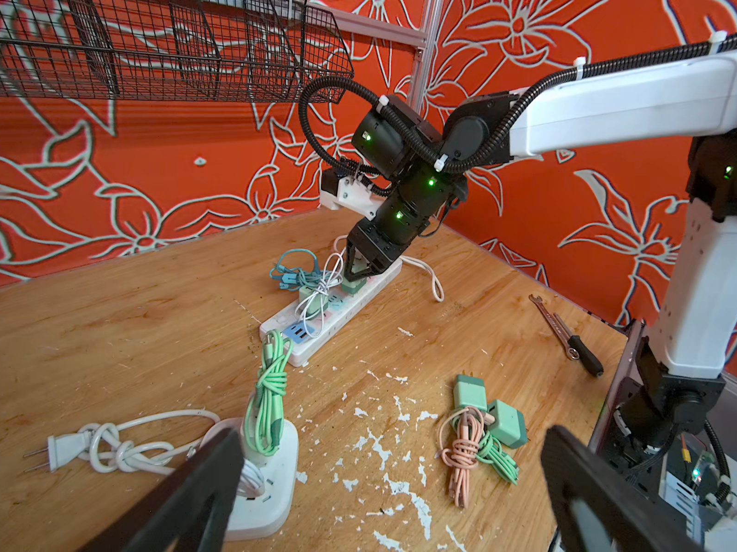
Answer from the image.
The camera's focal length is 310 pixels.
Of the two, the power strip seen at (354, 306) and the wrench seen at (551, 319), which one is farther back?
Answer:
I think the wrench.
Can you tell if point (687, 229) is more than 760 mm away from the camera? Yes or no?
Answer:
no
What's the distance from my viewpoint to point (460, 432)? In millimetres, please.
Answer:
It's 387 mm away.
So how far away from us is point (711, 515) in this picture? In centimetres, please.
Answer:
That's 36.9 cm.
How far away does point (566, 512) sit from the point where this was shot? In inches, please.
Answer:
3.2 in.
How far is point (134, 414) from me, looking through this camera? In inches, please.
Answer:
Close to 15.2 in.
